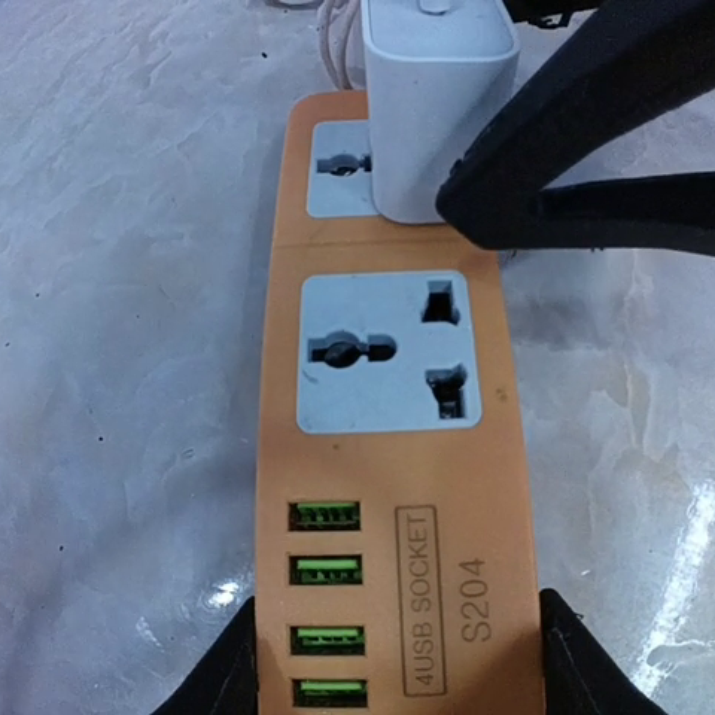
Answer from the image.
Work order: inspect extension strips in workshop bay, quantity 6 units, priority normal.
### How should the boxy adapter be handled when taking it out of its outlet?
Grip it firmly by its body and pull it straight out, without tugging on any cable.

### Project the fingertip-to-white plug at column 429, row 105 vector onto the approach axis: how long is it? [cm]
3.0 centimetres from the fingertips.

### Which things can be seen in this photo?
A power strip, a white adapter, a pale cable, black gripper parts and a shiny marbled surface are in view.

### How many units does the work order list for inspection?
The work order lists 6 units.

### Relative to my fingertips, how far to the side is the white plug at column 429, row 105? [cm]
It's 0.5 centimetres right.

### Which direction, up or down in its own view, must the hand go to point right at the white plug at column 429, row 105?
Direction: up.

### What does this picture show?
A close-up view from a gripper shows an orange power strip with a white adapter plugged in, resting above a pale marbled surface.

